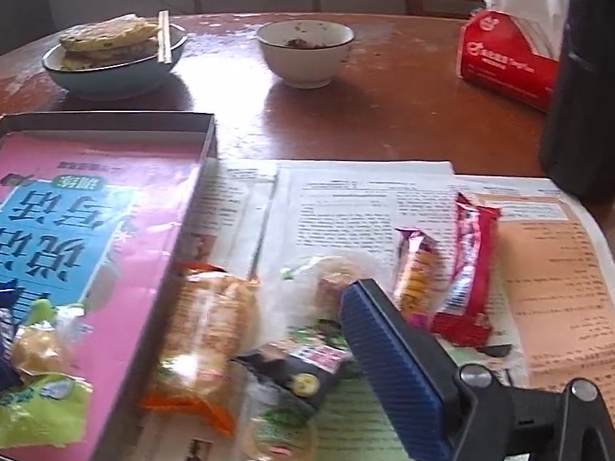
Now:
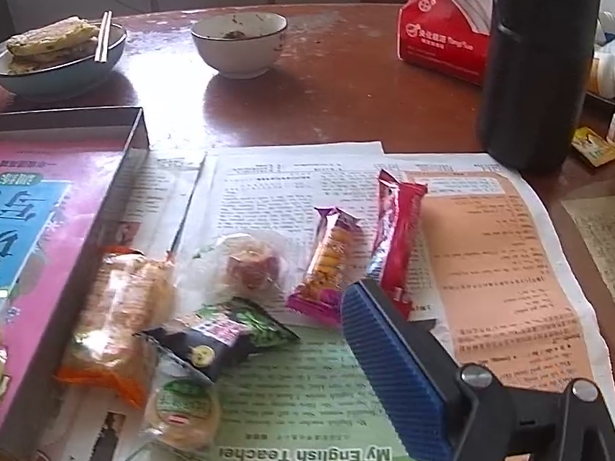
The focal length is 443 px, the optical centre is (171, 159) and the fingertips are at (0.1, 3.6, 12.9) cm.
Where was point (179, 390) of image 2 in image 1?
[279, 420]
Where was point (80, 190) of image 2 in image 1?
[150, 198]
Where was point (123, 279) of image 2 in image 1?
[209, 299]
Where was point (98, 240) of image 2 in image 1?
[176, 254]
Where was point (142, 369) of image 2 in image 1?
[232, 395]
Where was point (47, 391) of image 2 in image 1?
[125, 417]
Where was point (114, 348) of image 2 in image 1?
[207, 374]
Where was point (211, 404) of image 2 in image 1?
[310, 433]
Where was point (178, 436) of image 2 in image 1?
out of view
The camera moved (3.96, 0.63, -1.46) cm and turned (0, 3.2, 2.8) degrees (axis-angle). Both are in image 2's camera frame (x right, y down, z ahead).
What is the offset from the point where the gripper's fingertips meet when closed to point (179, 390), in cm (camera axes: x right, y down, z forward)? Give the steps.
Same point in image 1: (279, 420)
Lens distortion: too large to triangulate
Depth ≈ 18.1 cm
Right of the camera ≈ 0.4 cm
Down from the camera ≈ 10.5 cm
Offset = (right, down, depth) - fingertips = (0.4, 10.5, 18.1) - (0.1, 3.6, 12.9) = (0.3, 6.9, 5.2) cm
Would closing now pinch that exact spot? no
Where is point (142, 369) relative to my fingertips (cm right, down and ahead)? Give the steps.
Same point in image 1: (232, 395)
Lens distortion: too large to triangulate
Depth ≈ 20.8 cm
Right of the camera ≈ -1.5 cm
Down from the camera ≈ 10.7 cm
Offset = (right, down, depth) - fingertips = (-1.5, 10.7, 20.8) - (0.1, 3.6, 12.9) = (-1.6, 7.1, 7.9) cm
Would closing now pinch that exact spot? no
